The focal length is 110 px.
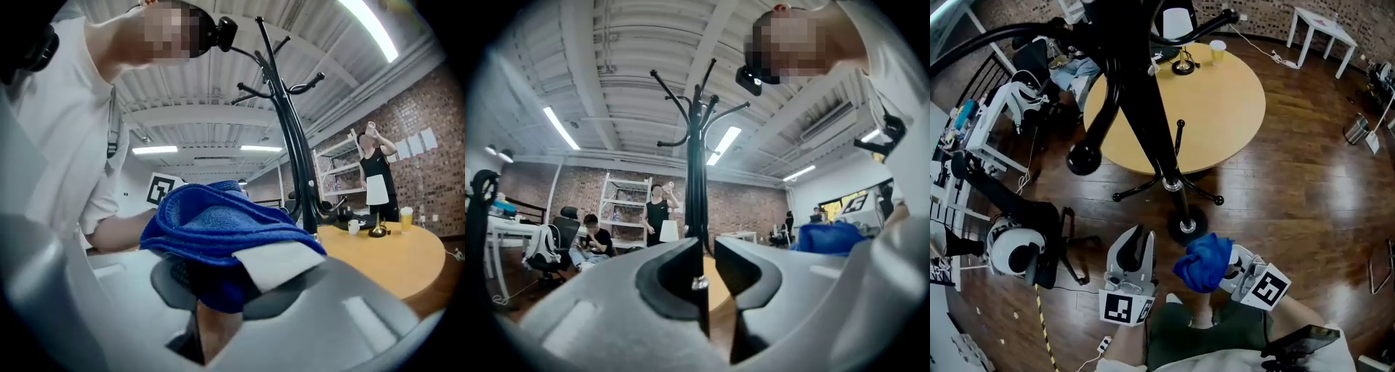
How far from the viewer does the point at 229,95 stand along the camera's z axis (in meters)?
1.523

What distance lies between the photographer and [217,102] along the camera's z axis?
166.4cm

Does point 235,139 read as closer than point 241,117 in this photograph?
No

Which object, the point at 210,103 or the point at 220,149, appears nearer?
the point at 210,103

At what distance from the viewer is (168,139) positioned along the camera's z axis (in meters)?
2.424

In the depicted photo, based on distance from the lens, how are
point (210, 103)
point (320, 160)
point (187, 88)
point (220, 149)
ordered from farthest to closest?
1. point (220, 149)
2. point (320, 160)
3. point (210, 103)
4. point (187, 88)

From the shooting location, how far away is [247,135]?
272.1 centimetres

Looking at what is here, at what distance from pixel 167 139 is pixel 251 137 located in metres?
2.215

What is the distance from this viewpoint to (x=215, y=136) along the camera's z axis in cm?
263.1

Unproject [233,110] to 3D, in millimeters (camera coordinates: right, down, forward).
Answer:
(2, -1431, 1872)

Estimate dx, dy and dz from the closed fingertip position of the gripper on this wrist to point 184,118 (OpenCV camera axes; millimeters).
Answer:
(-864, -1251, 1627)

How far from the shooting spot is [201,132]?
2.415 metres

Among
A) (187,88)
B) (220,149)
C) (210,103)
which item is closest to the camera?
(187,88)

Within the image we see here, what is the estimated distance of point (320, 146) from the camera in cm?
225.2

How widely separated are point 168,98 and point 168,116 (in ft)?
1.179

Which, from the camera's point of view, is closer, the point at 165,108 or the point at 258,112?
the point at 165,108

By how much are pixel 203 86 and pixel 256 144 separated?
7.459 ft

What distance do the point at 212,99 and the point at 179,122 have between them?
0.717m

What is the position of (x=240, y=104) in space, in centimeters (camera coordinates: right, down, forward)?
(13.6, -146.6, 176.1)

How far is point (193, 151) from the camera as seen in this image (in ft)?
10.387

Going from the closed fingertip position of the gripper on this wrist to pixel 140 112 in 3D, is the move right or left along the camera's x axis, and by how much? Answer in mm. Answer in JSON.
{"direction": "left", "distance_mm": 1734}

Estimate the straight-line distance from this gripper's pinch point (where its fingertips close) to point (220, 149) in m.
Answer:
3.419

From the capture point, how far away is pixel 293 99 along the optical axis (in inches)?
63.19

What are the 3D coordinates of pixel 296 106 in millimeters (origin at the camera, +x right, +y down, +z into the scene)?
(1321, -1599, 1799)

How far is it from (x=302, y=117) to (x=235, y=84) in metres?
1.773

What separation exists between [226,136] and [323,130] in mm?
2416
